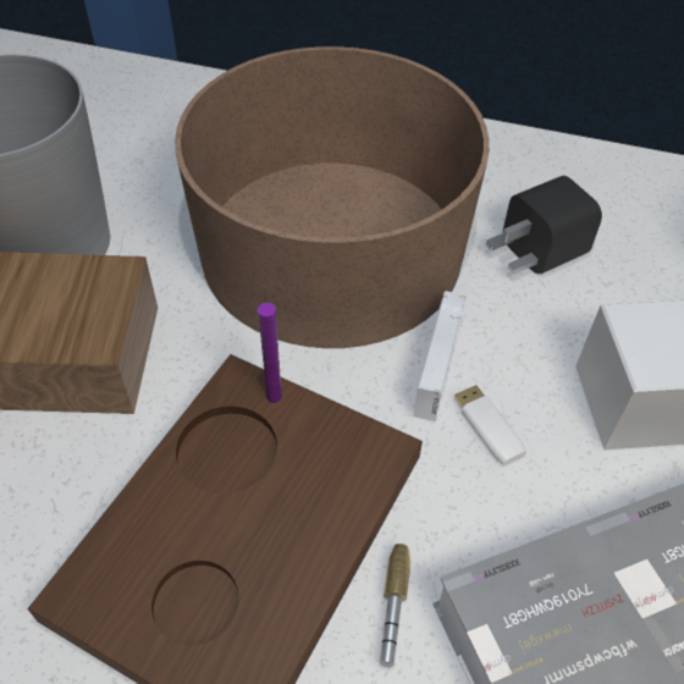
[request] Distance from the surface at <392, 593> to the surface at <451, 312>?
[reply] 6 inches
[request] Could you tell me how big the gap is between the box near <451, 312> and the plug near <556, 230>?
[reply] 2 inches
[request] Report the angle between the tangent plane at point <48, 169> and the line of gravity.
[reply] 3 deg
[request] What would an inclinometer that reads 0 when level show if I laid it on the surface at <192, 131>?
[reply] 88 deg
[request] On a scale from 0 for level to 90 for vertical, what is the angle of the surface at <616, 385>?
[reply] 90 deg
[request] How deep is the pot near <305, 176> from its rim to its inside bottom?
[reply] 3 inches
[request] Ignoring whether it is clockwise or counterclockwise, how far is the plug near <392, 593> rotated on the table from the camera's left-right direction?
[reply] 81 deg
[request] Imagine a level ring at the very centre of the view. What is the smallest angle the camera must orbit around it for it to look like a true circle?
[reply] 39 deg
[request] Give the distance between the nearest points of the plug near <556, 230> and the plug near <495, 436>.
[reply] 3 inches
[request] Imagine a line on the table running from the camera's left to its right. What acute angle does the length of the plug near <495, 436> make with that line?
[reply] 62 deg
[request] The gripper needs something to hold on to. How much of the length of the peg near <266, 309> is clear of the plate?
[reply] 3 inches
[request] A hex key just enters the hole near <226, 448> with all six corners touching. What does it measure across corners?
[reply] 2 inches
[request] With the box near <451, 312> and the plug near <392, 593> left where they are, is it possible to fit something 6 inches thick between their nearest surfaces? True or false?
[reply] false
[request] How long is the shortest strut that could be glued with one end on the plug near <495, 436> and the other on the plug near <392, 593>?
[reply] 3 inches
